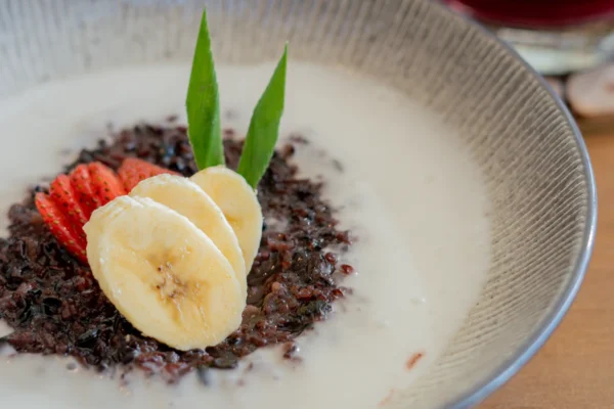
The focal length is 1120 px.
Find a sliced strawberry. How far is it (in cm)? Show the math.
Pixel: (61, 226)
Edge pixels: (37, 193), (86, 262)
Apparent span = √((86 − 37)² + (262 − 193)²) = 85 px
True span ≈ 2.1 cm
Distance = focal length × true span ÷ apparent span = 1120 × 2.1 ÷ 85 = 27.7 cm
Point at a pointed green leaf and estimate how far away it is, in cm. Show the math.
Pixel: (204, 103)
Edge pixels: (204, 11), (206, 167)
Apparent span = √((206 − 204)² + (167 − 11)²) = 156 px
True span ≈ 4.0 cm
Distance = focal length × true span ÷ apparent span = 1120 × 4.0 ÷ 156 = 28.7 cm
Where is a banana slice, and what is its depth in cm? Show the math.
Pixel: (164, 274)
Edge pixels: (96, 211), (229, 333)
Apparent span = √((229 − 96)² + (333 − 211)²) = 180 px
True span ≈ 4.1 cm
Distance = focal length × true span ÷ apparent span = 1120 × 4.1 ÷ 180 = 25.5 cm
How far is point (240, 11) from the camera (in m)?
0.361
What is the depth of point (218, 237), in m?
0.258
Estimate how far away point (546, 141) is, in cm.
29.8
